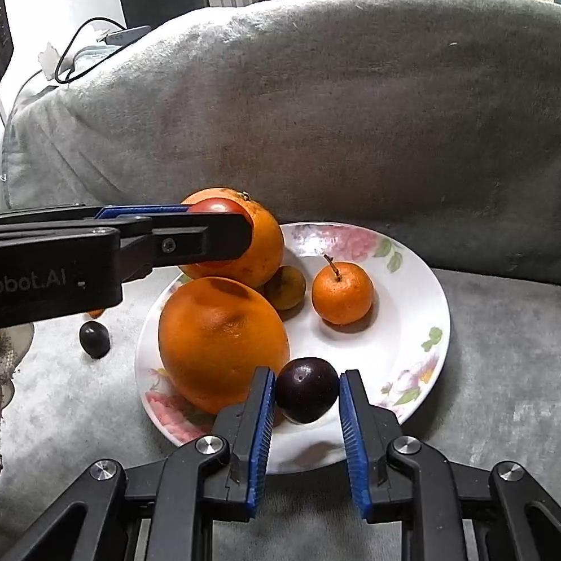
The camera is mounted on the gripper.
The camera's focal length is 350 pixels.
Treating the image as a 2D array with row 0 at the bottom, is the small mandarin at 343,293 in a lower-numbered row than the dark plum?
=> No
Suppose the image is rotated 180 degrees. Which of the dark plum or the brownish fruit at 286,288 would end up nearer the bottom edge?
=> The brownish fruit
